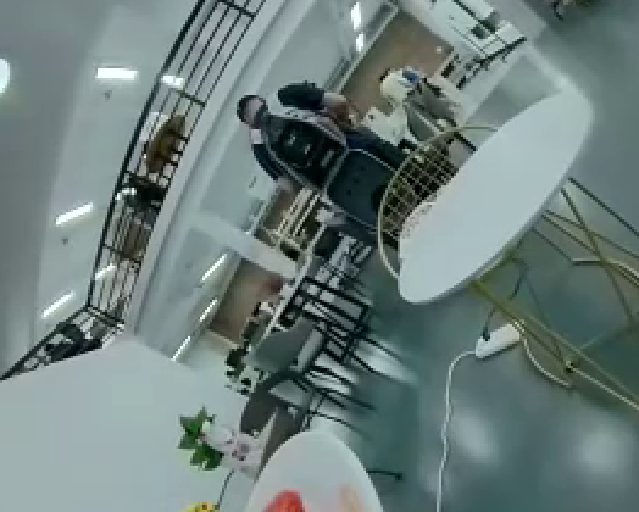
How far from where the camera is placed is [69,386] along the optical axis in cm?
311.7

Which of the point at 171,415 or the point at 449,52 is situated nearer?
the point at 171,415

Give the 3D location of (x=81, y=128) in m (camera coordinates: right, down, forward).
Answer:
(-4.246, -2.497, 6.513)

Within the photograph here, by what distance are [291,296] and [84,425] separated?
2.146 metres

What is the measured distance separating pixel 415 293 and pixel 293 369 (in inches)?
79.27

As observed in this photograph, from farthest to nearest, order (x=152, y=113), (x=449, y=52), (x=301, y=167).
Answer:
(x=449, y=52) → (x=152, y=113) → (x=301, y=167)

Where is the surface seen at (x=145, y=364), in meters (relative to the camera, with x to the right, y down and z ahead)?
(-1.989, 1.107, 3.933)

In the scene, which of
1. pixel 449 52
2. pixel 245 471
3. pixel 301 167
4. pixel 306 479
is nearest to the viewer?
pixel 306 479

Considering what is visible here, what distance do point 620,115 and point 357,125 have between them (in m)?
1.419

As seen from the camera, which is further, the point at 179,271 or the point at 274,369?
the point at 179,271

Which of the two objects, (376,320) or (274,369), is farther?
(376,320)

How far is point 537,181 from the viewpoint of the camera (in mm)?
502

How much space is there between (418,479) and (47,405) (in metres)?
3.238

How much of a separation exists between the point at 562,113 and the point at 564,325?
838 millimetres

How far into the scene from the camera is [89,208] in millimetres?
7609

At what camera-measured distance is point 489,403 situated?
1.217 metres

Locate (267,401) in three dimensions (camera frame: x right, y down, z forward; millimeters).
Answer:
(-373, 942, 2342)

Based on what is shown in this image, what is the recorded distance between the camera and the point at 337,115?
6.419 ft

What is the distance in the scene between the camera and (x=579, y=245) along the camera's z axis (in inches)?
50.53

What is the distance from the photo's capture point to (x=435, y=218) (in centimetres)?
87.1

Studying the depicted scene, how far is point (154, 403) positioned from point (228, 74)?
156.45 inches

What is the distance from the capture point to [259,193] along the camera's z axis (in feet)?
18.055

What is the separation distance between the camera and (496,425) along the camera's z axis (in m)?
1.100
